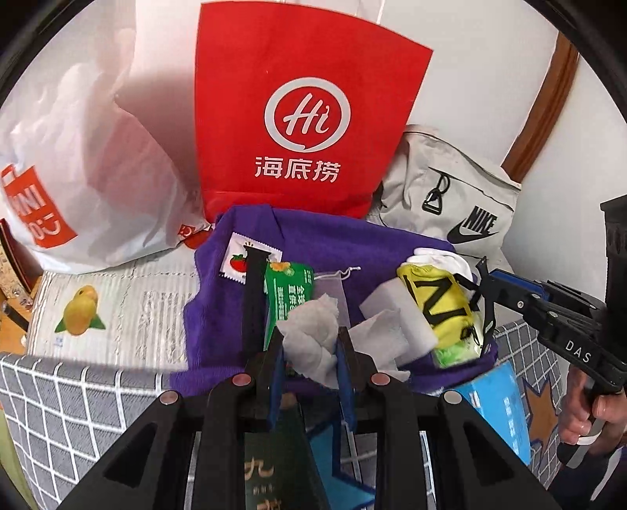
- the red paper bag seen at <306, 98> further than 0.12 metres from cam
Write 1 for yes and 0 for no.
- 1
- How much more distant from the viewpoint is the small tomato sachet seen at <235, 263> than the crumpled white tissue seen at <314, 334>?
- About 0.136 metres.
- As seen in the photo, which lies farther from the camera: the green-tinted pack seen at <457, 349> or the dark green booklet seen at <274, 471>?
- The green-tinted pack.
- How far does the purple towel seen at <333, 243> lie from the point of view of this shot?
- Depth: 0.309 metres.
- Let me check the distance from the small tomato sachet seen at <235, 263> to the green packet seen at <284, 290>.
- 0.058 metres or so.
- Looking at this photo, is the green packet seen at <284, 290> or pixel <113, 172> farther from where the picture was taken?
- The green packet seen at <284, 290>, I'd say.
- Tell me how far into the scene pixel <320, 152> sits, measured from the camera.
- Approximately 0.237 metres.
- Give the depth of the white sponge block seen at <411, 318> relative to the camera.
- Its depth is about 0.210 metres.
